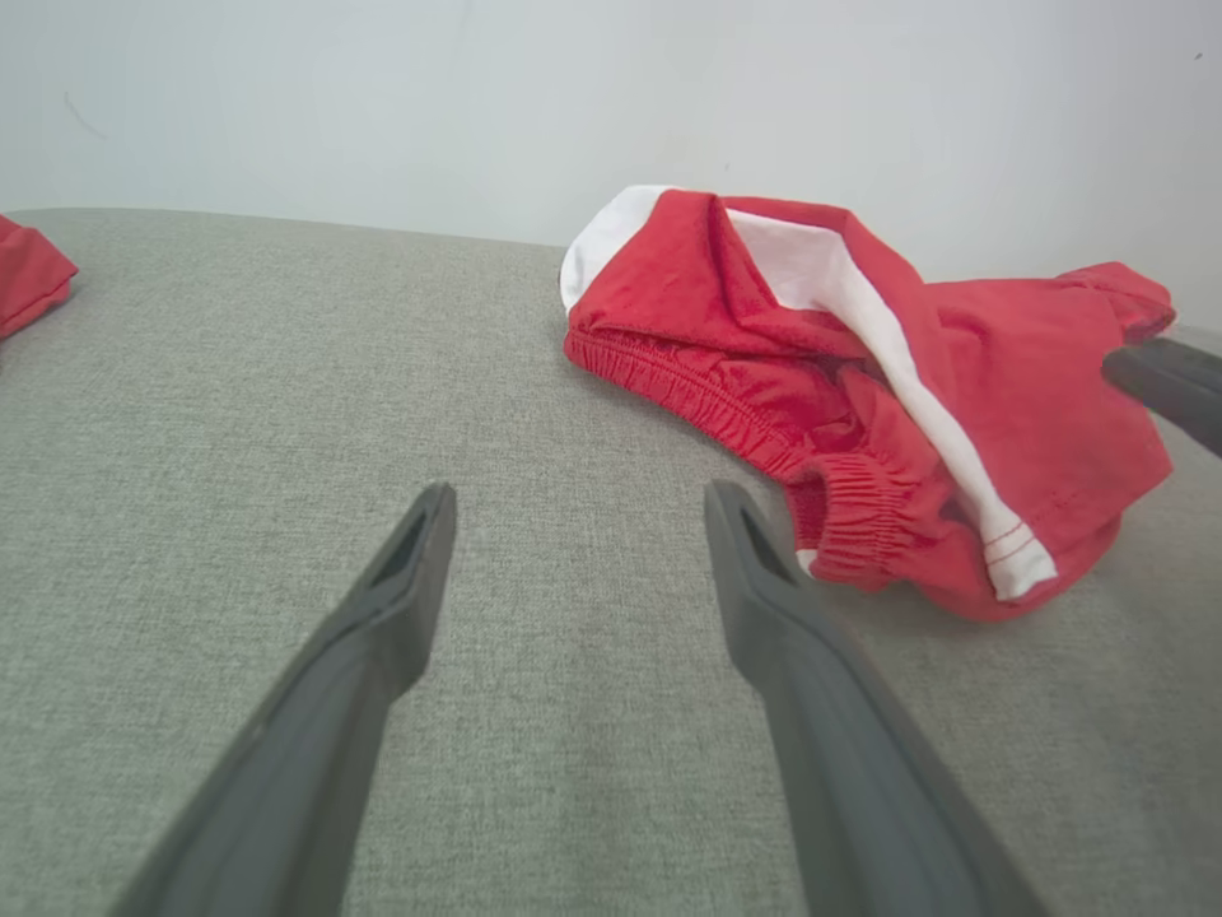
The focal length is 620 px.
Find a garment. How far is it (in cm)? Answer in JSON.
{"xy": [909, 392], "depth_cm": 20.0}
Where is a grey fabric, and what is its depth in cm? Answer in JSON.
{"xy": [281, 371], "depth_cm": 25.6}
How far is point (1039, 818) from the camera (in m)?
0.168
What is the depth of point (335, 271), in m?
0.338
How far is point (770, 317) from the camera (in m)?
0.236
